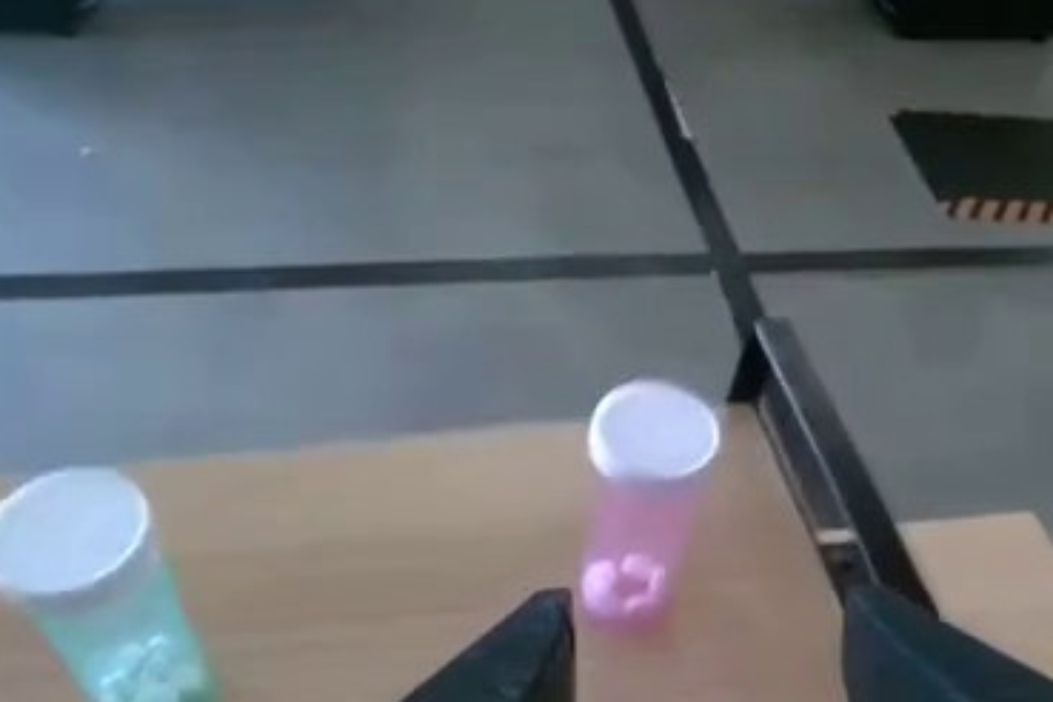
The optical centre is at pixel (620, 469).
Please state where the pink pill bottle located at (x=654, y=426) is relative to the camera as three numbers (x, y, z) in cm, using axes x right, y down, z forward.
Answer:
(0.4, -0.8, 19.0)
